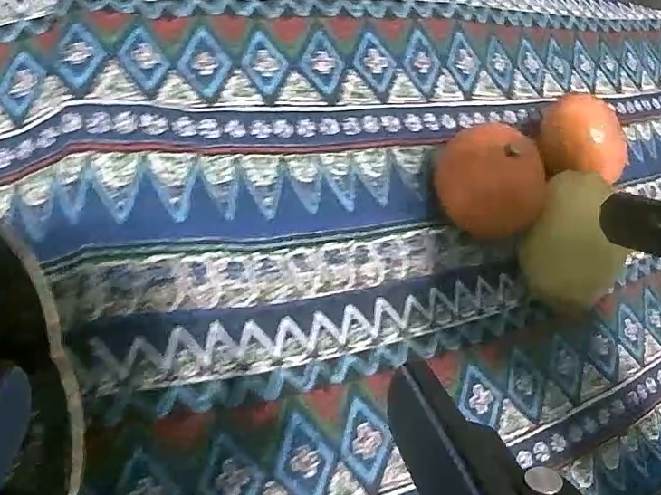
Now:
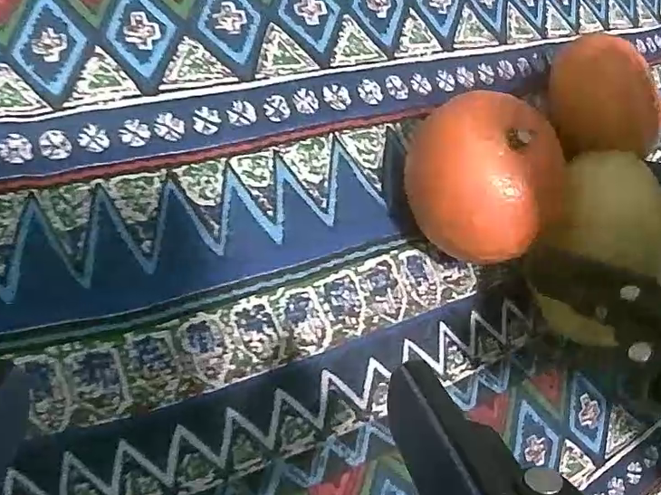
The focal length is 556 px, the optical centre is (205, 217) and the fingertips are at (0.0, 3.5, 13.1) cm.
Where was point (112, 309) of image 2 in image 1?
[245, 236]
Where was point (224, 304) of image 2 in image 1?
[315, 244]
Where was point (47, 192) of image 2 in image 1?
[205, 157]
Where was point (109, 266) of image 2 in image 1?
[242, 209]
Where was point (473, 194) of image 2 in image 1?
[483, 189]
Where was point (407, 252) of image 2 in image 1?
[435, 230]
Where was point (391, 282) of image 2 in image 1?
[423, 248]
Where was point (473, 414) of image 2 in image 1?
[478, 347]
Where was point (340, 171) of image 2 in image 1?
[392, 172]
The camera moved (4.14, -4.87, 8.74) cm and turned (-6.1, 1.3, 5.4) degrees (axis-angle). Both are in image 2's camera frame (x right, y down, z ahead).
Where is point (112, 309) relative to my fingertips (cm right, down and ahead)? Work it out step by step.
Same point in image 1: (245, 236)
Lens distortion: small
Without the rotation = (245, 236) rotated by (6.1, -1.3, -5.4) degrees = (231, 174)
Parallax in y = 174 − 309 = -135 px
Pixels from centre = 174 − 217 = -43 px
Depth = (focal length × move down − pixels from centre × move ahead) ÷ parallax = (556 × (-4.87) − (-43) × 8.74) ÷ (-135) = (-2707.72 − (-375.82)) ÷ (-135) = -2331.9 ÷ (-135) = 17.3 cm
Right of the camera = (x − centre x) × depth ÷ focal length = (112 − 205) × 17.3 ÷ 556 = -2.9 cm
Down from the camera = (y − centre y) × depth ÷ focal length = (309 − 217) × 17.3 ÷ 556 = 2.9 cm
Offset = (right, down, depth) − fingertips = (-2.9, 2.9, 17.3) − (0.0, 3.5, 13.1) = (-2.9, -0.6, 4.2) cm
Is that point where the fingertips would close? no
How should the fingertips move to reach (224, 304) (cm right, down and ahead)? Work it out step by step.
Same point in image 1: (315, 244)
Lens distortion: small
Without the rotation = (315, 244) rotated by (6.1, -1.3, -5.4) degrees = (301, 175)
Parallax in y = 175 − 304 = -129 px
Pixels from centre = 175 − 217 = -42 px
Depth = (focal length × move down − pixels from centre × move ahead) ÷ parallax = (556 × (-4.87) − (-42) × 8.74) ÷ (-129) = (-2707.72 − (-367.08)) ÷ (-129) = -2340.64 ÷ (-129) = 18.1 cm
Right of the camera = (x − centre x) × depth ÷ focal length = (224 − 205) × 18.1 ÷ 556 = 0.6 cm
Down from the camera = (y − centre y) × depth ÷ focal length = (304 − 217) × 18.1 ÷ 556 = 2.8 cm
Offset = (right, down, depth) − fingertips = (0.6, 2.8, 18.1) − (0.0, 3.5, 13.1) = (0.6, -0.7, 5.0) cm
Is that point where the fingertips would close? no
